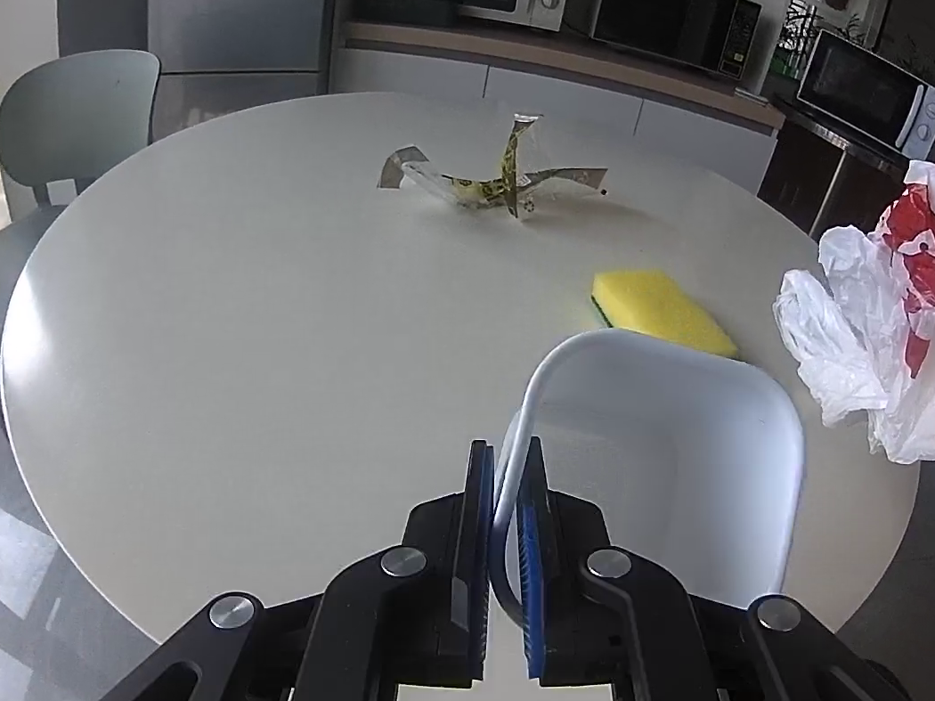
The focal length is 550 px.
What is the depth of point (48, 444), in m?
0.199
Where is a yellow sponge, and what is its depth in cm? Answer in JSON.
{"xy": [645, 302], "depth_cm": 33.7}
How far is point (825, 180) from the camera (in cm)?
153.0
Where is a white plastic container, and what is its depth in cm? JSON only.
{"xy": [689, 446], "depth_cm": 12.0}
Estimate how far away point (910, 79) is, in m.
1.110
